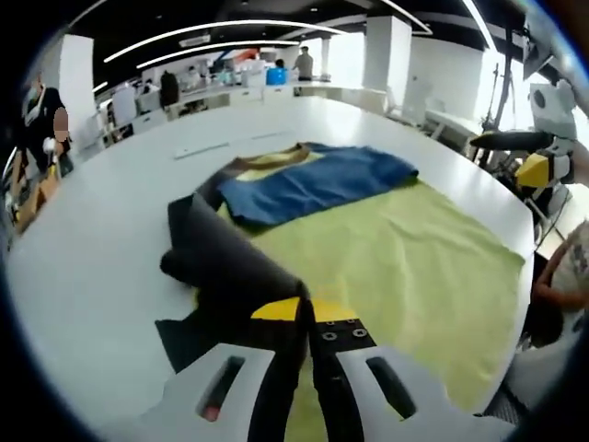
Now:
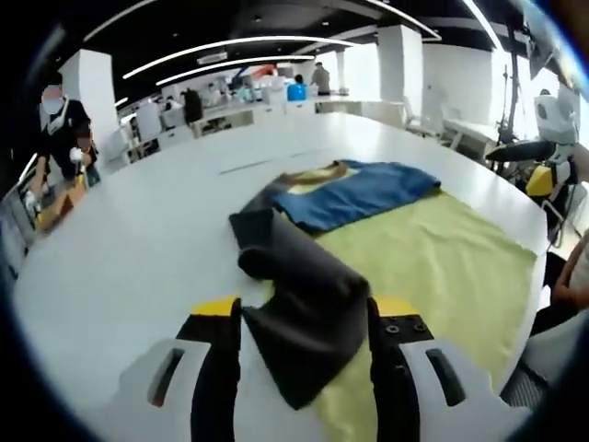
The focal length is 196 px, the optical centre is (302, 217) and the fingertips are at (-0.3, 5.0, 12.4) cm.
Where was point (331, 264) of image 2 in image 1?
[261, 267]
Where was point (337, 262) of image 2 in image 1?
[269, 264]
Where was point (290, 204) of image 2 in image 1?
[233, 193]
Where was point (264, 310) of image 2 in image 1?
[185, 325]
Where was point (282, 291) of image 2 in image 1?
[205, 303]
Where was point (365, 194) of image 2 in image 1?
[327, 182]
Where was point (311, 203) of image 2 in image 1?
[258, 192]
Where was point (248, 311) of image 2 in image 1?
[164, 325]
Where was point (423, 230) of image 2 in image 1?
[393, 226]
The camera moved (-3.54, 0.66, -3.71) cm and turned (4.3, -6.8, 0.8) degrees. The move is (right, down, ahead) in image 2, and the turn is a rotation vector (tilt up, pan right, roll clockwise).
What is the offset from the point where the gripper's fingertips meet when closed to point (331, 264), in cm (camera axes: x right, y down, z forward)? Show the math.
Same point in image 1: (261, 267)
Lens distortion: small
With the camera's turn undone = (261, 267) rotated by (-4.3, 6.8, -0.8) degrees = (285, 282)
Disparity in x = 285 - 331 = -46 px
Pixels from centre = 285 - 302 = -17 px
Depth = (focal length * move right - pixels from centre * move ahead) / disparity = (196 * (-3.54) - (-17) * (-3.71)) / (-46) = (-693.84 - 63.07) / (-46) = -756.91 / (-46) = 16.5 cm
Right of the camera: about 2.5 cm
Down from the camera: about 4.1 cm
Offset = (right, down, depth) - fingertips = (2.5, 4.1, 16.5) - (-0.3, 5.0, 12.4) = (2.8, -0.9, 4.1) cm
Between the fingers? no
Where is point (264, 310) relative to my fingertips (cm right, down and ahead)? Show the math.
Same point in image 1: (185, 325)
Lens distortion: too large to triangulate
Depth: about 15.2 cm
Right of the camera: about -3.3 cm
Down from the camera: about 8.0 cm
Offset = (right, down, depth) - fingertips = (-3.3, 8.0, 15.2) - (-0.3, 5.0, 12.4) = (-3.0, 3.0, 2.8) cm
Between the fingers? no
